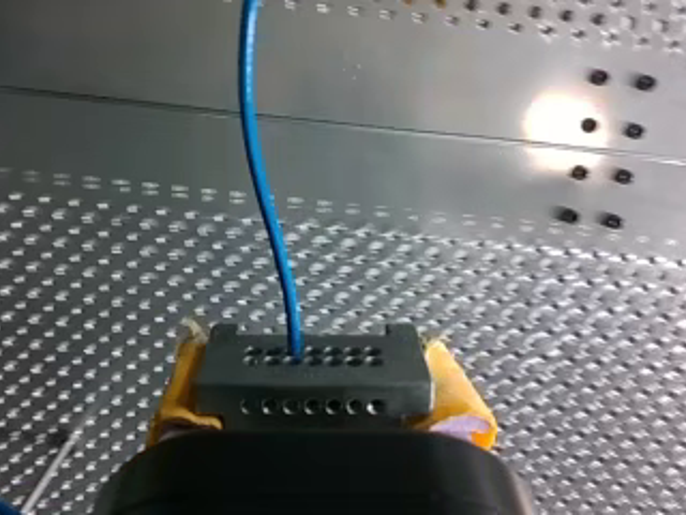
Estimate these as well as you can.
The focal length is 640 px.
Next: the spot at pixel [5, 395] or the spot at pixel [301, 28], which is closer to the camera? The spot at pixel [301, 28]
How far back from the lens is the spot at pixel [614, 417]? 19.7 inches
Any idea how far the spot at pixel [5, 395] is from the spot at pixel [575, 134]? 17.7 inches
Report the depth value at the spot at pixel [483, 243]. 18.0 inches
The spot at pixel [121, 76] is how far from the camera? 16.3 inches
